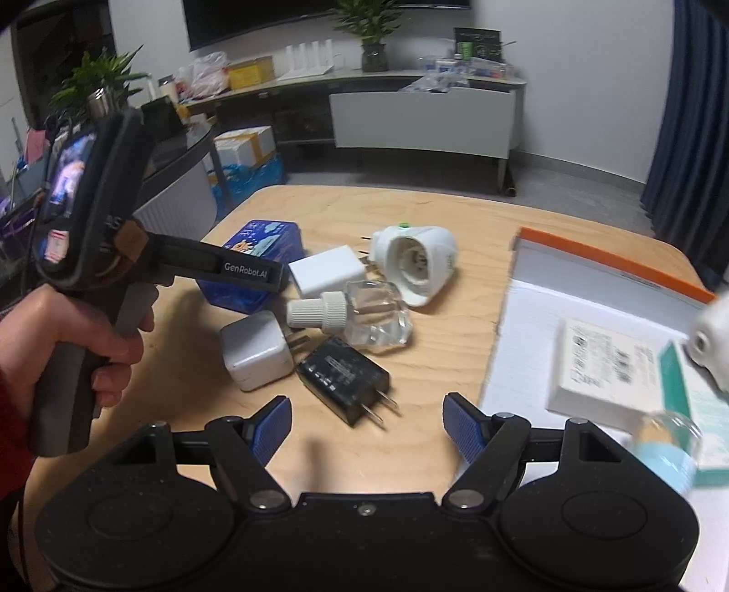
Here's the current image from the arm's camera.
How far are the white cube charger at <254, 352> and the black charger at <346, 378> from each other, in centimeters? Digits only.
5.7
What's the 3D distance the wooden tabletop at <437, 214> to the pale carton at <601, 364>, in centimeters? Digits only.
23.2
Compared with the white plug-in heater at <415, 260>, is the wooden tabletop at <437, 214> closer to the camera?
no
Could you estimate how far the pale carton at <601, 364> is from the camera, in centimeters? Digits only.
16.4
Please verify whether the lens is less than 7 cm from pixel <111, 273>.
no
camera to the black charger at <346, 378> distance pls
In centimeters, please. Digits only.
18.5
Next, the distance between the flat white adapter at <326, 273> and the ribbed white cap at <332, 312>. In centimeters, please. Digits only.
5.0
